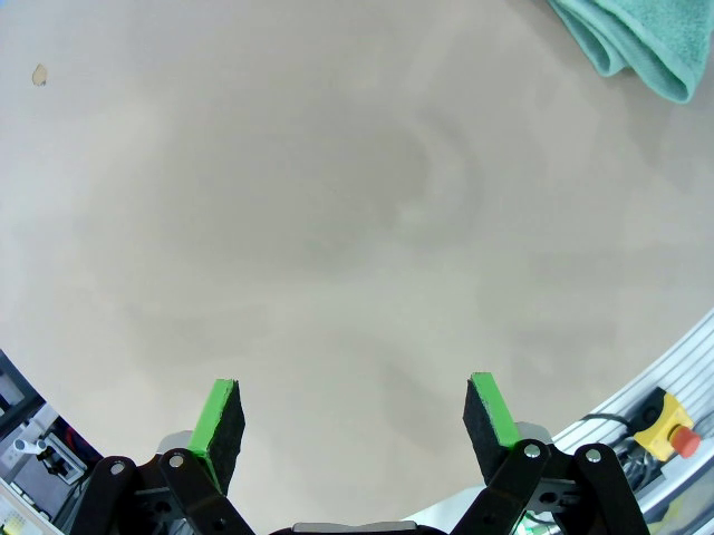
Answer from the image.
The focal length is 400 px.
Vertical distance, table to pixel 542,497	17.5 centimeters
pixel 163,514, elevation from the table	18.0 centimeters
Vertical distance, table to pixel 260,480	0.0 centimeters
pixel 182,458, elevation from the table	17.2 centimeters
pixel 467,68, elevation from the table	0.0 centimeters
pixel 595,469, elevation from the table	17.8 centimeters
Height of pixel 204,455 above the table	16.6 centimeters
